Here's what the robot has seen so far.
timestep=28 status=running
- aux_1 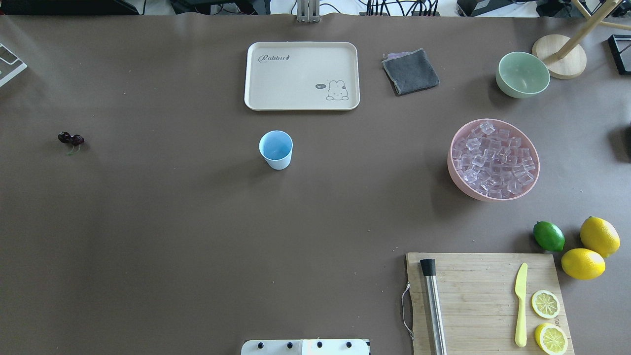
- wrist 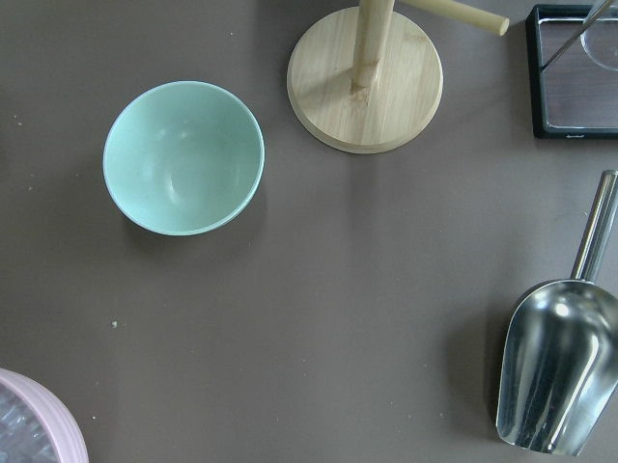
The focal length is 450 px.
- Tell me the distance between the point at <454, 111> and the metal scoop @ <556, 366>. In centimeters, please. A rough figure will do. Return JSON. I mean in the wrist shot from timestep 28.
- {"estimate_cm": 24}
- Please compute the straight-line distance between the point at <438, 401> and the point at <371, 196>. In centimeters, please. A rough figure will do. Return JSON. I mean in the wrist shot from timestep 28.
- {"estimate_cm": 19}
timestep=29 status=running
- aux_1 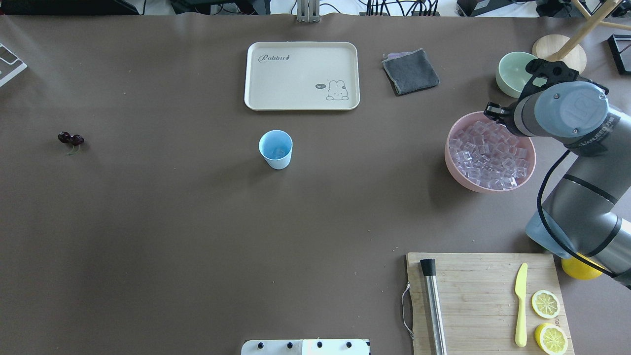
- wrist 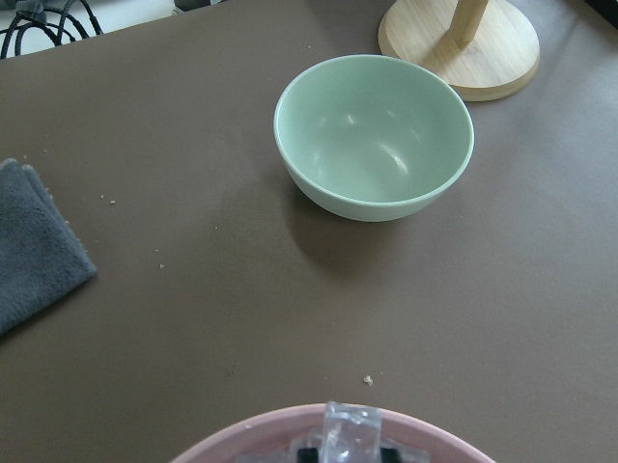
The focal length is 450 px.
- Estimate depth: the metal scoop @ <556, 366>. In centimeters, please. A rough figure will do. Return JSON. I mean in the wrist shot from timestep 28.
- {"estimate_cm": 36}
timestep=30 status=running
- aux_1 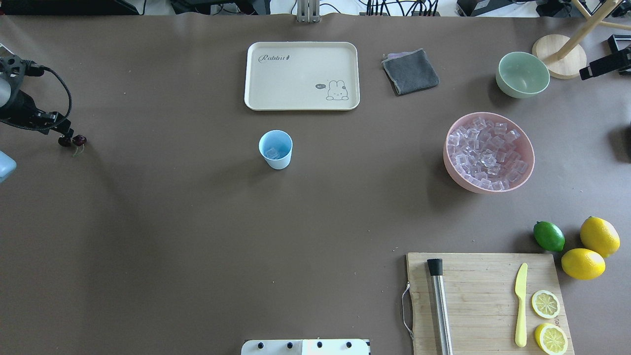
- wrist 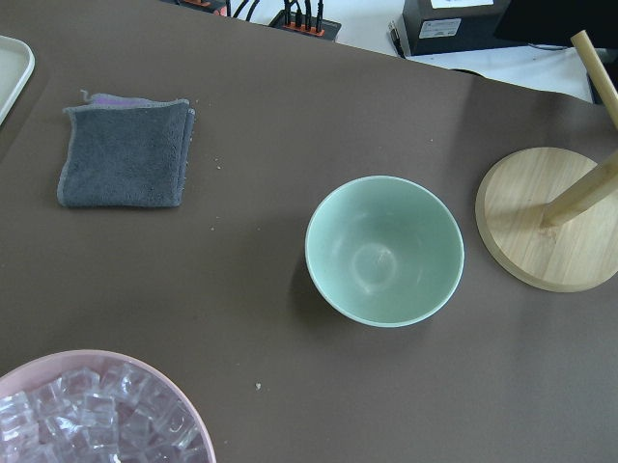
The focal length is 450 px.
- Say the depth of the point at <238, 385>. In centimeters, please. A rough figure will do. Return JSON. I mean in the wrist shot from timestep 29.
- {"estimate_cm": 27}
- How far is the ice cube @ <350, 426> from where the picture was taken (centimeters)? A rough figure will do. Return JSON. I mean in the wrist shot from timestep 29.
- {"estimate_cm": 17}
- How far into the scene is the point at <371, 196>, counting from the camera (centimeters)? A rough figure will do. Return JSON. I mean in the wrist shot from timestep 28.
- {"estimate_cm": 42}
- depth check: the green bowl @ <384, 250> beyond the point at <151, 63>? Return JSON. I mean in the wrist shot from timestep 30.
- {"estimate": false}
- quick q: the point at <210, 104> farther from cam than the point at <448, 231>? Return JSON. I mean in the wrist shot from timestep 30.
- {"estimate": true}
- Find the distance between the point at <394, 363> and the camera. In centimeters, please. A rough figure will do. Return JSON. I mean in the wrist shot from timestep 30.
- {"estimate_cm": 40}
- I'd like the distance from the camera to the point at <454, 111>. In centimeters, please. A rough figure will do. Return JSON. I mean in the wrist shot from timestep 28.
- {"estimate_cm": 43}
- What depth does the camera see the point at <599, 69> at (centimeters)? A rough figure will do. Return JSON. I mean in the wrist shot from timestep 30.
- {"estimate_cm": 32}
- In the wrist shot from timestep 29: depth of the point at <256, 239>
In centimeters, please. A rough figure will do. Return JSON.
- {"estimate_cm": 32}
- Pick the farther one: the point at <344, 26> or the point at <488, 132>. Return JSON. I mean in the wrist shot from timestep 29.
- {"estimate": "point at <344, 26>"}
